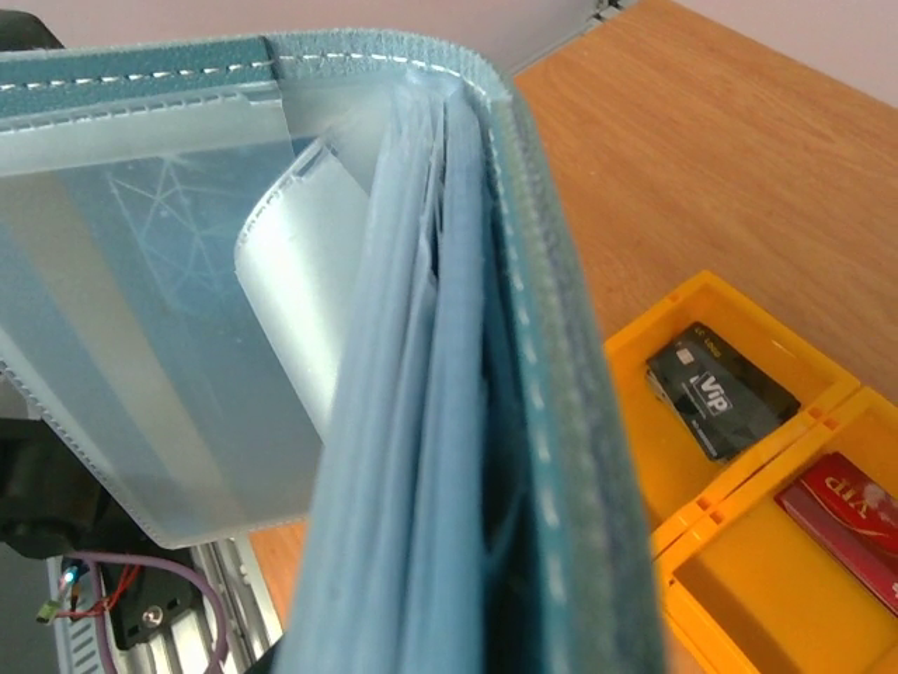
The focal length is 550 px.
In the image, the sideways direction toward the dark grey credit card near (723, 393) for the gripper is right.
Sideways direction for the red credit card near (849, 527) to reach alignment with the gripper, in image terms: left.
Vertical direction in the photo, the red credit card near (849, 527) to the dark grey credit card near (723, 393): up.
